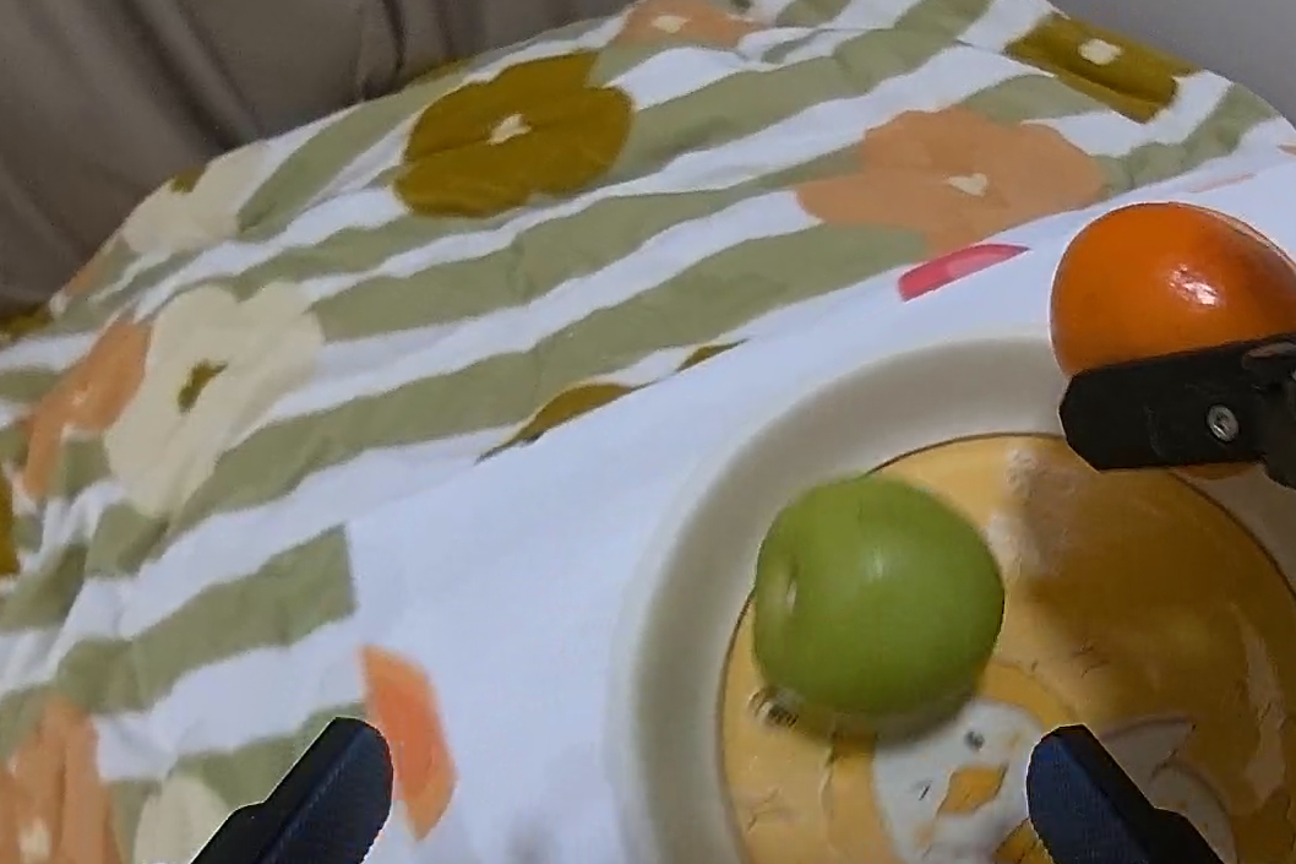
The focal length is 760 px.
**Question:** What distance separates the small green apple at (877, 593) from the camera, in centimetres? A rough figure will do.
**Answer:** It's roughly 14 cm from the lens.

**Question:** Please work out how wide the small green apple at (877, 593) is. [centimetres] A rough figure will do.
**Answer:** Somewhere near 5 cm.

